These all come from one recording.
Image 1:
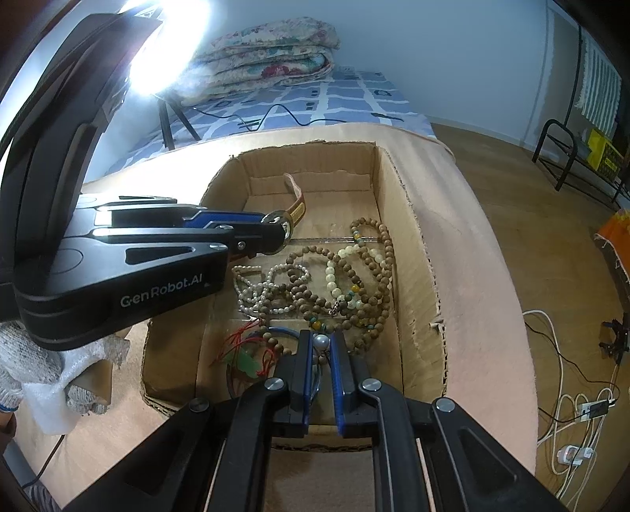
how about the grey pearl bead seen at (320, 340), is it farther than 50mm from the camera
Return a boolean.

True

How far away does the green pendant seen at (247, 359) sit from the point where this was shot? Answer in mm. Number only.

166

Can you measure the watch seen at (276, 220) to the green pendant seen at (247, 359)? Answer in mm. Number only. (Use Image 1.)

102

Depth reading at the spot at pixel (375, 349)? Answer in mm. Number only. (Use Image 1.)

165

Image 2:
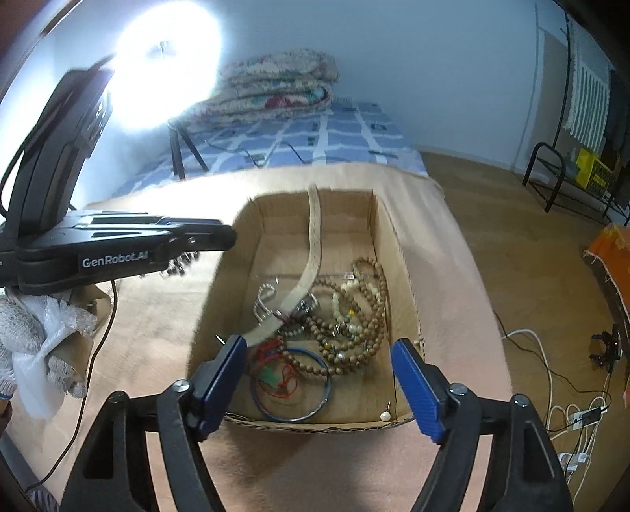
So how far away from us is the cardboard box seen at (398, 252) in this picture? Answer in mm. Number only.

221

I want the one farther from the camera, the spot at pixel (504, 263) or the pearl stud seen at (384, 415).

spot at pixel (504, 263)

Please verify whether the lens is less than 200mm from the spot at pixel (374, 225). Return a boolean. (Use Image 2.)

False

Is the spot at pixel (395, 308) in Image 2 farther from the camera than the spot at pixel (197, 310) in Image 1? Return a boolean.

True

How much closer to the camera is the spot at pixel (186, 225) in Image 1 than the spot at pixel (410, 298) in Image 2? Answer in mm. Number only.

67

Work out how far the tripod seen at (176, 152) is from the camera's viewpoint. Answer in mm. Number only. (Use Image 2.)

465

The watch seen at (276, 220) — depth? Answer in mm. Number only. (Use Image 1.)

154

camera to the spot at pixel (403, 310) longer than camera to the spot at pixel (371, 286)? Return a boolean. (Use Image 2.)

False

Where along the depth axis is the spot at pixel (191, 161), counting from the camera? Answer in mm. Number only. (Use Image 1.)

379

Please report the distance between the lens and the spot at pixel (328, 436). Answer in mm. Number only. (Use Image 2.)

173

